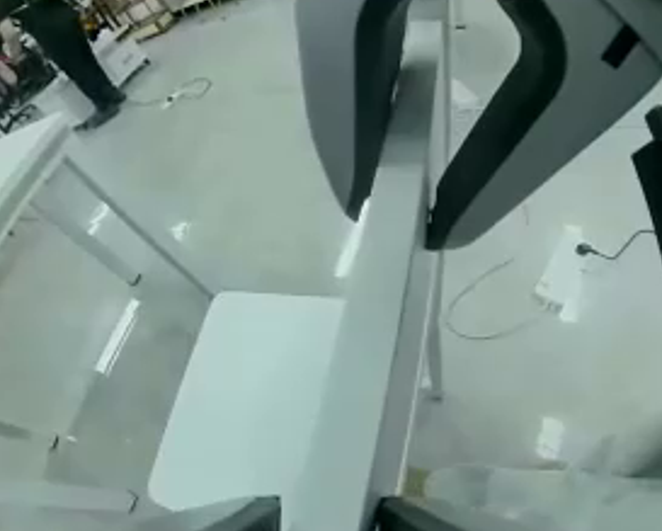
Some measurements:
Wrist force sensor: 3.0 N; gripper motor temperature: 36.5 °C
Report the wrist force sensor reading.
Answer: The wrist force sensor reads 3.0 N.
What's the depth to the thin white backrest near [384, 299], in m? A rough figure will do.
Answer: 0.1 m
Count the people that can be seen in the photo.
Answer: There is one person in view.
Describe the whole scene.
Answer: A long white panel runs up the middle of the view, with grey and black gripper jaws on either side of it at the top and a flat white surface with rounded corners to its left. Part of a white table is at the left edge, and a person in dark trousers stands in the upper left. Cables lie on the glossy floor, which reflects the overhead lights.
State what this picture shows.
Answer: Grey and black gripper jaws are positioned around a long, thin white panel above a shiny, pale floor.
